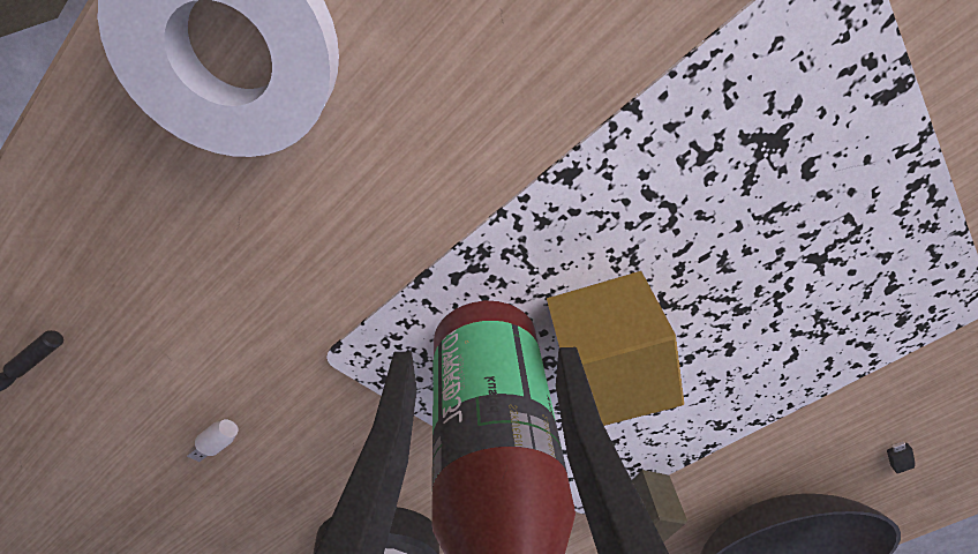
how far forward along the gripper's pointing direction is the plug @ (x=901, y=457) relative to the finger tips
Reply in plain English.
Only counting the approach direction, the plug @ (x=901, y=457) is forward of the fingertip plane by 0.104 m.
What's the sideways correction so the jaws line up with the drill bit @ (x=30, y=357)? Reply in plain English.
Measured left/right from the fingertips, the drill bit @ (x=30, y=357) sits 0.215 m left.
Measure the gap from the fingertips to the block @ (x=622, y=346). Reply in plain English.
Right now, the block @ (x=622, y=346) is 0.083 m from the gripper tips.
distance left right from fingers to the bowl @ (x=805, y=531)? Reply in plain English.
The left-right offset of the bowl @ (x=805, y=531) with respect to the end effector is 0.264 m right.
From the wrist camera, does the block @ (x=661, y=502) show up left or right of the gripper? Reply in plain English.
In the photo, the block @ (x=661, y=502) is found to the right of the gripper.
